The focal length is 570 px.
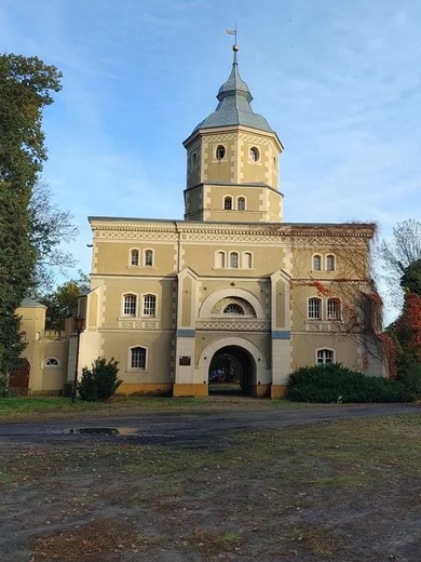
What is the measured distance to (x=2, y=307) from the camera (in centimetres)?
2930

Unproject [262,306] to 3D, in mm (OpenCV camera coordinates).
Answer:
(3267, 1576, 35543)

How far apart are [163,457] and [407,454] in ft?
16.4

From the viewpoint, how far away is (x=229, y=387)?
173 feet

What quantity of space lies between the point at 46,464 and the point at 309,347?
25848mm

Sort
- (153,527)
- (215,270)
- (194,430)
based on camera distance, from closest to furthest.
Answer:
(153,527), (194,430), (215,270)

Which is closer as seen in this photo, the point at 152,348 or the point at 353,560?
the point at 353,560

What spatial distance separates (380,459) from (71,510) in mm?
6156

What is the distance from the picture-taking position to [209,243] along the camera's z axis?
3632 cm

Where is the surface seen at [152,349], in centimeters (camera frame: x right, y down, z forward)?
(-351, 418, 3530)

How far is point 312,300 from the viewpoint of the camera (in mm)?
35881

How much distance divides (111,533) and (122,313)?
1159 inches

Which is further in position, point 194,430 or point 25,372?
point 25,372

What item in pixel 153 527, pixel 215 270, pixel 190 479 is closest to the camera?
pixel 153 527

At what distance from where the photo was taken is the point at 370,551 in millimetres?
5808

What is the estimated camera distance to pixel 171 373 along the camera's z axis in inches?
1373

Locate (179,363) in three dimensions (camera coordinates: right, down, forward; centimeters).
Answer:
(-179, 485, 3388)

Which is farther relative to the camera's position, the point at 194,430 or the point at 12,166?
the point at 12,166

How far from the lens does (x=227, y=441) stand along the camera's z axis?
14.1 metres

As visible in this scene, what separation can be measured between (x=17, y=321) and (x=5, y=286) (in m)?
2.28

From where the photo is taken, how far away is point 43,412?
2432cm

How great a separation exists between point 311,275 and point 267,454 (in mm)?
25103

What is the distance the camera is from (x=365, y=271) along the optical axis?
1419 inches
